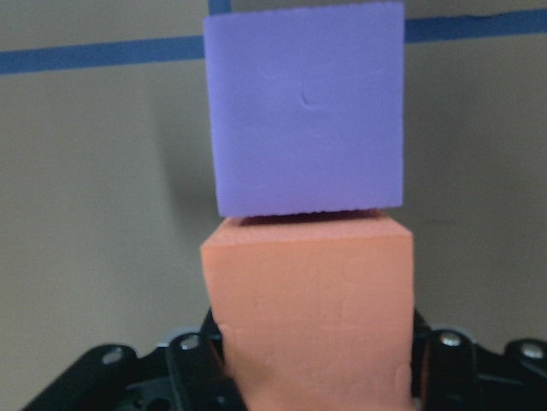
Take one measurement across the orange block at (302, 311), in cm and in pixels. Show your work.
Actual span ≈ 5.7 cm
Edge pixels: (213, 313), (414, 310)
Span in pixels = √((414 - 213)² + (313 - 310)²) = 201 px
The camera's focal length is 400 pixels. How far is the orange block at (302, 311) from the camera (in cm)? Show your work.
Depth = focal length × actual span / span in pixels = 400 × 5.7 / 201 = 11.3 cm
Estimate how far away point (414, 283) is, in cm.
18.9
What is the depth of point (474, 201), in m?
0.182
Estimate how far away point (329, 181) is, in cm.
10.9
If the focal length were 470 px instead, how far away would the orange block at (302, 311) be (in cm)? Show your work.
Depth = focal length × actual span / span in pixels = 470 × 5.7 / 201 = 13.3 cm
